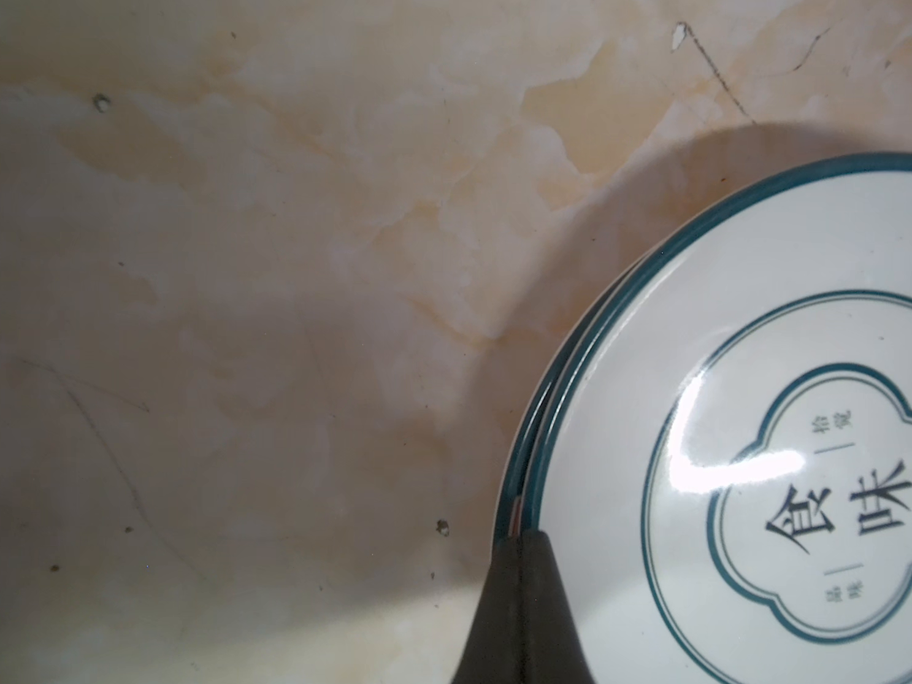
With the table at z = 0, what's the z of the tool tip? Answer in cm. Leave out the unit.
2.6
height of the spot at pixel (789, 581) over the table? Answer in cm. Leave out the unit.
1.6
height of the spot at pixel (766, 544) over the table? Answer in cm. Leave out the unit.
1.5
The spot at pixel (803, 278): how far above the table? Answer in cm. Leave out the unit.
1.8
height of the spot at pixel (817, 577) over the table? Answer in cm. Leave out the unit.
1.7
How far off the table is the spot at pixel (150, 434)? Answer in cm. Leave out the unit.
0.0
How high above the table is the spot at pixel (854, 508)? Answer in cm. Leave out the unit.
1.7
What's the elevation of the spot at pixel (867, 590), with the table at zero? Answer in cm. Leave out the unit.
1.8
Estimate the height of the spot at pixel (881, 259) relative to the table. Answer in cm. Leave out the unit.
2.0
